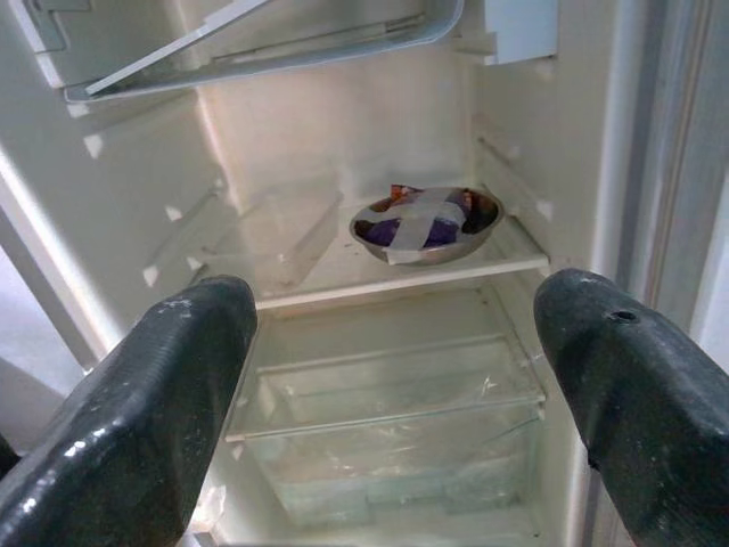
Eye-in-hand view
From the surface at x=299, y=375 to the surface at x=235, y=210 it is 25 centimeters.
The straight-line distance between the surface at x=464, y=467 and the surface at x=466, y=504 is 7 centimeters.
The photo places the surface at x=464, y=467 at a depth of 60 centimeters.
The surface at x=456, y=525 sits 62 centimeters from the camera.
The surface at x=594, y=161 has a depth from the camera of 32 centimeters.
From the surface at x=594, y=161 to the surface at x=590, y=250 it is 7 centimeters.
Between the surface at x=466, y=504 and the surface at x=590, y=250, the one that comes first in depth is the surface at x=590, y=250.
